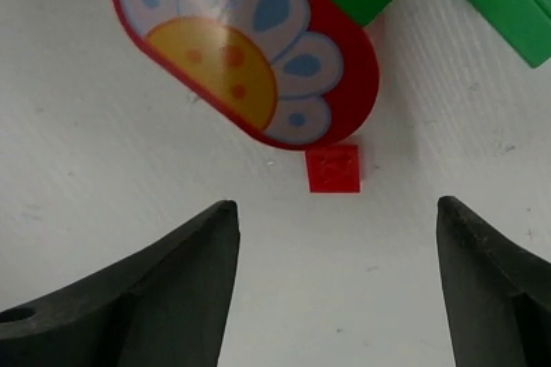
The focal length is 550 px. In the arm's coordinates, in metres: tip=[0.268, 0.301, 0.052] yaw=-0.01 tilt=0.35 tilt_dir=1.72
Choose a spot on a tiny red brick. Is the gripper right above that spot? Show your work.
Tiny red brick: at (333, 166)
Spot straight below the gripper: (343, 165)
Error right in the image ≈ -0.003 m
Error up in the image ≈ 0.000 m
Image right, in the arm's axes = (cos(yaw), sin(yaw)) = (cos(-0.01), sin(-0.01)) = (1.000, -0.010)
Image up, in the arm's axes = (-sin(yaw), cos(yaw)) = (0.010, 1.000)
Move = error right × image right + error up × image up = -0.003 × (1.000, -0.010) + 0.000 × (0.010, 1.000) = (-0.003, 0.000) m
Target = tip + move = (0.268, 0.301) + (-0.003, 0.000) = (0.265, 0.301) m
Length of the move = √((-0.003)² + 0.000²) = 0.003 m
Lined up (within 0.02 m)? 0.003 < 0.02, so yes
